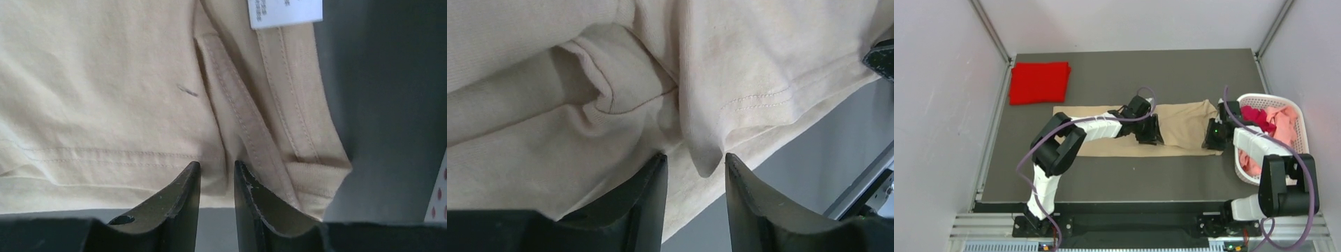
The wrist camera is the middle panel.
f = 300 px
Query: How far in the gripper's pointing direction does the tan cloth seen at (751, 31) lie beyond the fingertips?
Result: 0.044 m
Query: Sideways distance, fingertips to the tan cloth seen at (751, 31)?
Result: right by 0.027 m
